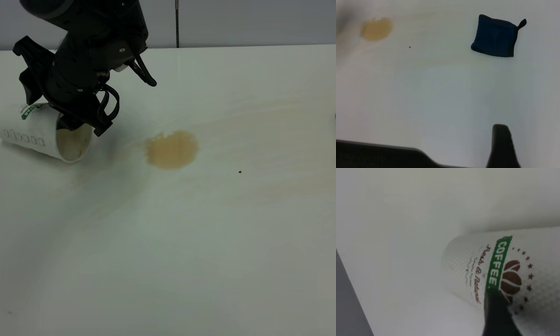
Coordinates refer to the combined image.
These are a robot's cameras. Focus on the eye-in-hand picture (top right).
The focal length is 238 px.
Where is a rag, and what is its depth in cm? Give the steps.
Location: (495, 38)
Edges: (477, 29), (516, 39)
Size in the image = sqrt((516 - 477)^2 + (39 - 29)^2) = 40 px
Actual size: about 10.6 cm
Depth = focal length * actual size / size in the image = 238 * 10.6 / 40 = 63.1 cm
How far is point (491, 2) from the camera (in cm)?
69.1
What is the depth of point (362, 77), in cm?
55.8
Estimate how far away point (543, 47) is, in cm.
60.4
